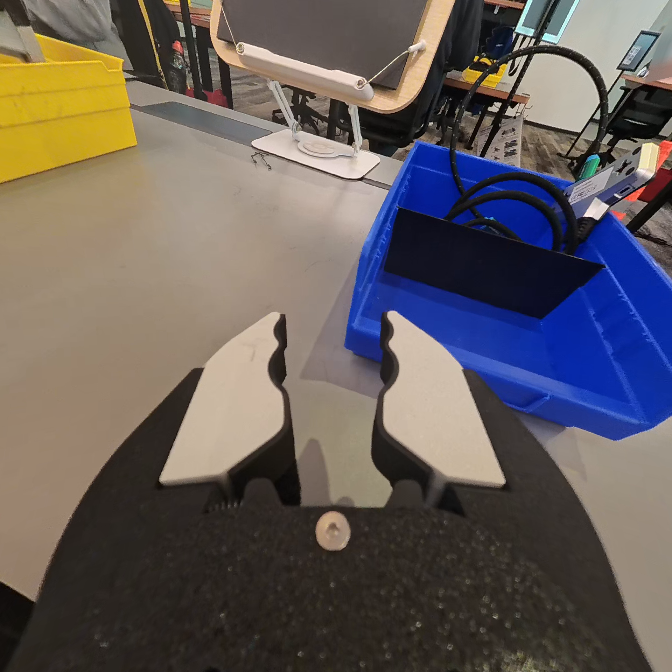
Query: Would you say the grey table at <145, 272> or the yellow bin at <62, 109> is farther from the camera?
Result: the yellow bin
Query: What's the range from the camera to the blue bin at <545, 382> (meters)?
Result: 0.189 meters
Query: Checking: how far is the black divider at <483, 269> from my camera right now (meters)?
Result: 0.291 meters
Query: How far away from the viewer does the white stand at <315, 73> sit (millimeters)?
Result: 392 millimeters
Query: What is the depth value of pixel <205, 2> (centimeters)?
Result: 224.0 centimeters
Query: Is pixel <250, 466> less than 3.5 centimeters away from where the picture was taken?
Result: nope
